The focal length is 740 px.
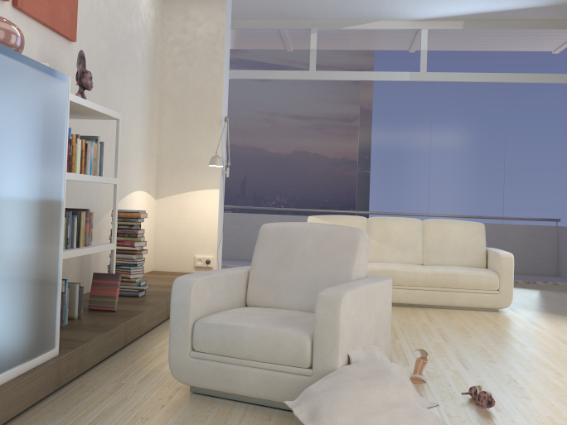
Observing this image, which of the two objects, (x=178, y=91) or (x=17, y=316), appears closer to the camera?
(x=17, y=316)

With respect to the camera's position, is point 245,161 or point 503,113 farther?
point 245,161

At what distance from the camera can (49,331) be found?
11.5 feet

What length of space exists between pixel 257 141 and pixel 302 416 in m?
13.0

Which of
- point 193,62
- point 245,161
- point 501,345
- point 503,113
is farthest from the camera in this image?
point 245,161

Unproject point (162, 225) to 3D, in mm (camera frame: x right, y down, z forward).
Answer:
(-1339, 146, 8044)

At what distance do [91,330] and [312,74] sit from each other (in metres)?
6.88

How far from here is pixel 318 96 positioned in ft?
55.0

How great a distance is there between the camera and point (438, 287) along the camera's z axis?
7254 millimetres

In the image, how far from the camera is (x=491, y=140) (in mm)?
10306

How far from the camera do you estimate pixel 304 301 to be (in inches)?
157

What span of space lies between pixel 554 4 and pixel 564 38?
161cm

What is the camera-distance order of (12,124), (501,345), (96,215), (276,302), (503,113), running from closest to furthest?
(12,124) < (276,302) < (501,345) < (96,215) < (503,113)

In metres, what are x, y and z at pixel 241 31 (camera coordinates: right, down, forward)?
(-0.62, -2.70, 10.81)

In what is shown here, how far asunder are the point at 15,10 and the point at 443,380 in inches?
133

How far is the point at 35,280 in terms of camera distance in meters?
3.30

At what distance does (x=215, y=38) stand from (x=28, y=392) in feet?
18.0

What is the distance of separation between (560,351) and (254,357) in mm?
2774

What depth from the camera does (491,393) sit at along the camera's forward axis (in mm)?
4021

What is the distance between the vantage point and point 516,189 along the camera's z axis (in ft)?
33.7

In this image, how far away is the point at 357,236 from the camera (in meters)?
4.01

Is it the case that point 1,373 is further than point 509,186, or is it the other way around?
point 509,186

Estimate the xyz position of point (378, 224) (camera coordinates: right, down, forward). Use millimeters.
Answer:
(1007, 129, 7943)
